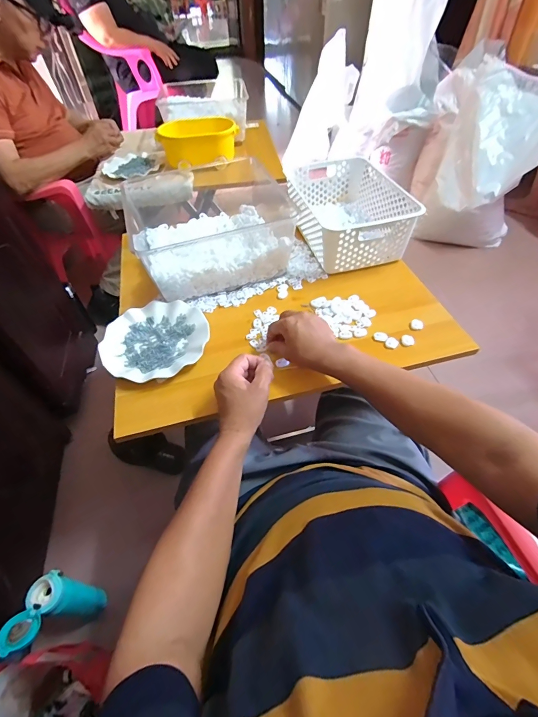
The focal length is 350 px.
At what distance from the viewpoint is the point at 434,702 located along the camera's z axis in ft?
0.51

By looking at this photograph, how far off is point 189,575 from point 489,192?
1.63m

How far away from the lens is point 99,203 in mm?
1028

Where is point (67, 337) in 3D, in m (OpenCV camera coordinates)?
(-0.634, -0.065, 1.086)

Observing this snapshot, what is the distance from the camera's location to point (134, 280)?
73.4cm

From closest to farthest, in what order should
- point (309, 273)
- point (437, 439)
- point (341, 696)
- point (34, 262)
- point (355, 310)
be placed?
1. point (341, 696)
2. point (437, 439)
3. point (355, 310)
4. point (309, 273)
5. point (34, 262)

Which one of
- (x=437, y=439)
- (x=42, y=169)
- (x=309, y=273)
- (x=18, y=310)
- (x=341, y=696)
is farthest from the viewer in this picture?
(x=42, y=169)

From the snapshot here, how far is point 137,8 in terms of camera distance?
196.9 cm

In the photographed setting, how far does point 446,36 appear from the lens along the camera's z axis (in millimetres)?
1874

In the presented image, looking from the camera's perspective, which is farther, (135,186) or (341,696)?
(135,186)

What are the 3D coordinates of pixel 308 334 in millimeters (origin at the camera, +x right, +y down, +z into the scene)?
(58, -36, 506)

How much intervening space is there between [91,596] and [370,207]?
3.522 ft

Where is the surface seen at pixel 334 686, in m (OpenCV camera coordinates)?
(0.035, 0.177, 0.186)

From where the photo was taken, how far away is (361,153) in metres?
1.94

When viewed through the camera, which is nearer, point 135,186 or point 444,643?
point 444,643

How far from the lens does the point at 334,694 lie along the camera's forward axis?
182mm

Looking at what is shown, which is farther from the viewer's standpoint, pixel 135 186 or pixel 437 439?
pixel 135 186

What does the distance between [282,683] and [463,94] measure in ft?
6.76

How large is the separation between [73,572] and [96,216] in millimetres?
1045

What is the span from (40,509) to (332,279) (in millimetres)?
881

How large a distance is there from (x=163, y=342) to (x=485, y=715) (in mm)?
566

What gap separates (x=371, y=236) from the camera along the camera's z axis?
77.4cm

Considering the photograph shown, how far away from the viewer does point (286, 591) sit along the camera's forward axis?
0.29m
